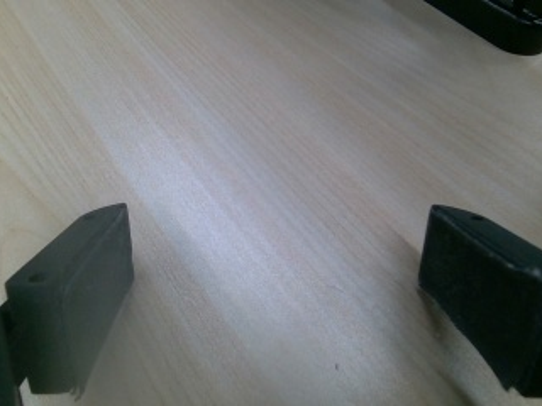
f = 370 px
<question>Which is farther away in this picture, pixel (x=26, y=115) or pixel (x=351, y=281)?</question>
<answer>pixel (x=26, y=115)</answer>
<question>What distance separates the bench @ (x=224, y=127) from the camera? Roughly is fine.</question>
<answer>127 millimetres</answer>
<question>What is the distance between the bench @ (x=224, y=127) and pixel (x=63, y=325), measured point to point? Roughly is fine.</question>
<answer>86 millimetres</answer>
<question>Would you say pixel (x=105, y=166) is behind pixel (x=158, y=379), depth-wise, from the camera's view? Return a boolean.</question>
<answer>true</answer>
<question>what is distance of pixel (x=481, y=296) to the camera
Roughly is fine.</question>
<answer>72 millimetres</answer>
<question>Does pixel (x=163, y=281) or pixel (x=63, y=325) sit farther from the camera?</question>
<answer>pixel (x=163, y=281)</answer>
